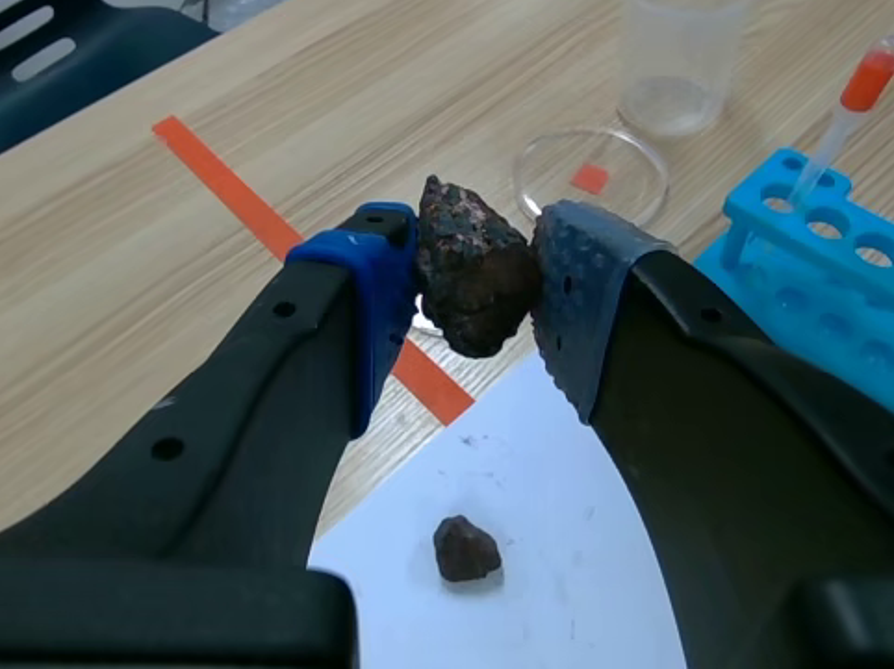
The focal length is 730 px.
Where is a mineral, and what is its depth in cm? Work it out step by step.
Pixel: (473, 271)
Edge pixels: (418, 266), (538, 266)
Apparent size = 538 - 418 = 120 px
Physical size ~ 2.3 cm
Distance = focal length * physical size / apparent size = 730 * 2.3 / 120 = 14.0 cm
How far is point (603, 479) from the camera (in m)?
0.326
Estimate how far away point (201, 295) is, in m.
0.423
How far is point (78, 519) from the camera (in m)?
0.067
